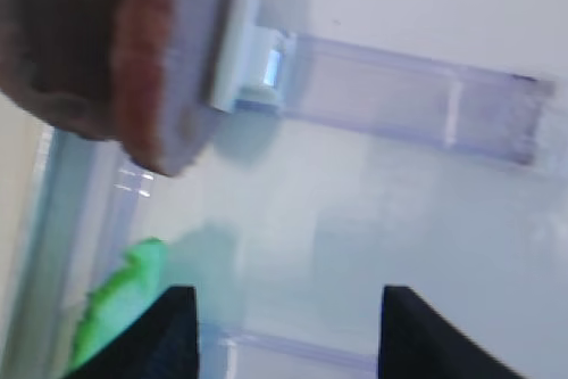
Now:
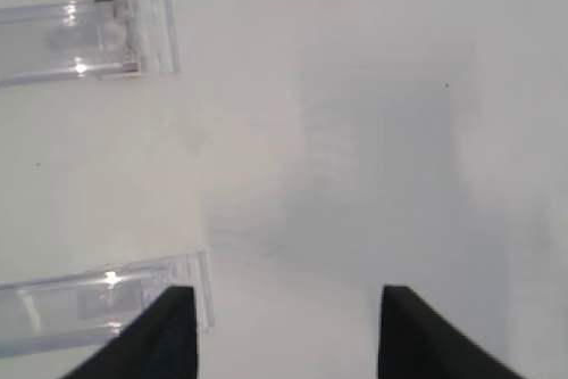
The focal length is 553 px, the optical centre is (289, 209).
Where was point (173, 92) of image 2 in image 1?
[555, 199]
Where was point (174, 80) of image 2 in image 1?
[562, 186]
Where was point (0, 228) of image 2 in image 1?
[311, 281]
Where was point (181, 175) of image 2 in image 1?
[526, 292]
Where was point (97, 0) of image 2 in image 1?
[515, 76]
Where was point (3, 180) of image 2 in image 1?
[334, 233]
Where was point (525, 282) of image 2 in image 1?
out of view
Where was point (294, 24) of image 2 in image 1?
out of view
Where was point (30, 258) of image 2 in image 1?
[329, 323]
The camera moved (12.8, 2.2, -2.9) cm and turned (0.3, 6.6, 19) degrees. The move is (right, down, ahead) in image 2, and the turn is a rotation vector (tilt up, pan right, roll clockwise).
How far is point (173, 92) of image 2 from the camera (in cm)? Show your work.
Match in image 1: (555, 199)
Lens distortion: small
Without the rotation = (555, 199) rotated by (-0.3, -6.6, -19) degrees = (465, 130)
Parallax in x = 465 − 173 = 292 px
Pixels from centre = 465 − 289 = 176 px
Depth = (focal length × move right − pixels from centre × move ahead) ÷ parallax = (553 × 12.8 − 176 × (-2.9)) ÷ 292 = (7078.4 − (-510.4)) ÷ 292 = 7588.8 ÷ 292 = 26.0 cm
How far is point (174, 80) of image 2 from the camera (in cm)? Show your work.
Match in image 1: (562, 186)
Lens distortion: small
Without the rotation = (562, 186) rotated by (-0.3, -6.6, -19) degrees = (467, 116)
Parallax in x = 467 − 174 = 293 px
Pixels from centre = 467 − 289 = 178 px
Depth = (focal length × move right − pixels from centre × move ahead) ÷ parallax = (553 × 12.8 − 178 × (-2.9)) ÷ 293 = (7078.4 − (-516.2)) ÷ 293 = 7594.6 ÷ 293 = 25.9 cm
